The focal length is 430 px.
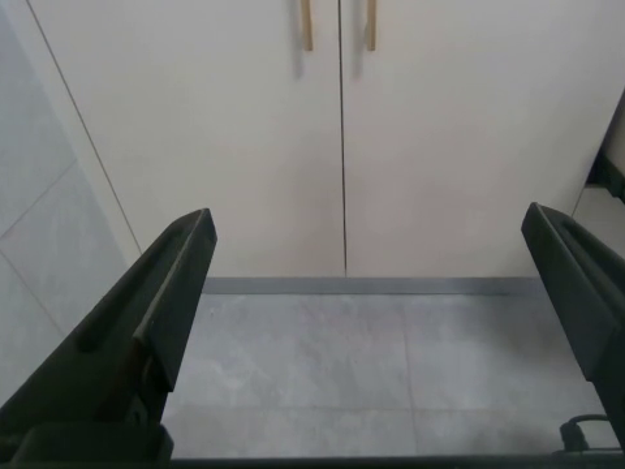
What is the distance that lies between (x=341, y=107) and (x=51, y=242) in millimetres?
487

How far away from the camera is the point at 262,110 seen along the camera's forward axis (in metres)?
0.64

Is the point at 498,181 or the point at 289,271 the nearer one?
the point at 498,181

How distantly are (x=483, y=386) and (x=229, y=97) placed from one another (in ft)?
2.28

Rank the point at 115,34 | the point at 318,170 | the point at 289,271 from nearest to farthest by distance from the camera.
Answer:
the point at 115,34, the point at 318,170, the point at 289,271

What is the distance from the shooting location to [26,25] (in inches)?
23.16

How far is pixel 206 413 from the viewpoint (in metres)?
0.82

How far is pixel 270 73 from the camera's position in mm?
604

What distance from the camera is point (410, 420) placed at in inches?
30.47

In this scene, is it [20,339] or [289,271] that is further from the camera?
[289,271]

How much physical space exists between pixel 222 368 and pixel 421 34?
71.8 cm

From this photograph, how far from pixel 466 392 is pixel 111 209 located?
75.3 centimetres

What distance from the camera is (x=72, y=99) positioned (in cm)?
65.4

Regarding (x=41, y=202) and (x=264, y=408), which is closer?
(x=41, y=202)

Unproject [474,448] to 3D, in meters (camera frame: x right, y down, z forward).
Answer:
(0.283, 0.375, 0.720)

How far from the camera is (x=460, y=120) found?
629 mm

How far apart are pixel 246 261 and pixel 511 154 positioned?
52.8 centimetres

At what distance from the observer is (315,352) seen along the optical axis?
2.951ft

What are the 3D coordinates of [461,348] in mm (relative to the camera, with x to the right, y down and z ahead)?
(312, 239, 873)

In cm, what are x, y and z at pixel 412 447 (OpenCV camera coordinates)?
(17.5, 37.6, 73.4)

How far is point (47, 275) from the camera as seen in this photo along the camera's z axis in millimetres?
662

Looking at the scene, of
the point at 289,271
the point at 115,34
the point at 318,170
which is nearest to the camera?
the point at 115,34

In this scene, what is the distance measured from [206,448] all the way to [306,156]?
0.54 m
